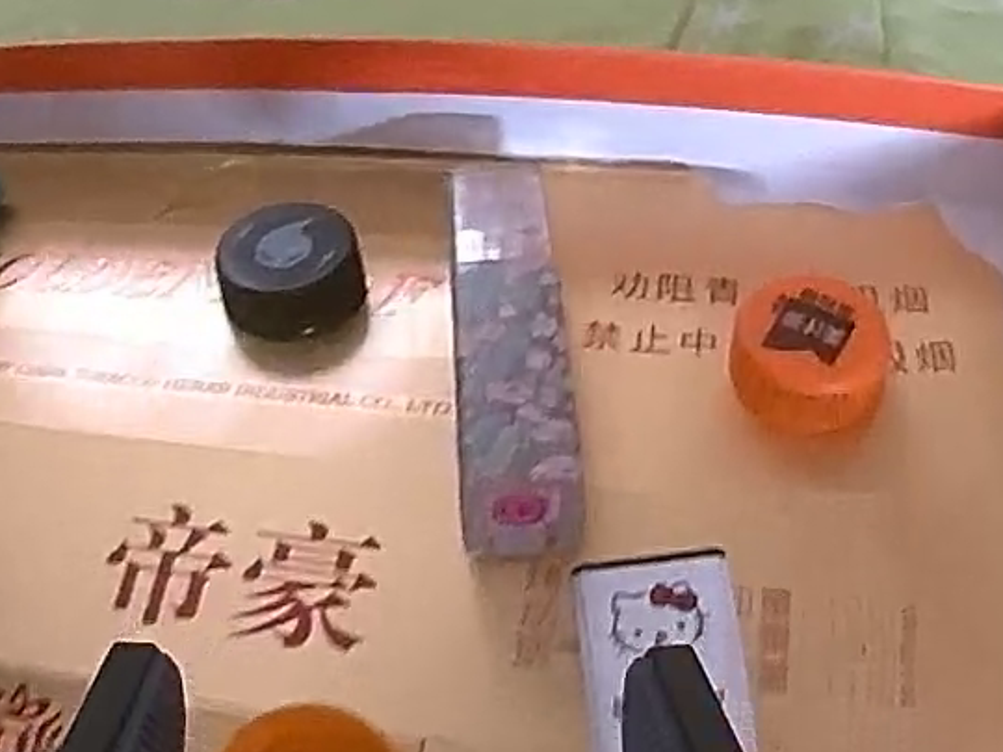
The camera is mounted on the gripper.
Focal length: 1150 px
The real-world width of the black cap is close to 2.8 cm.
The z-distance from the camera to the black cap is 22.1 cm.
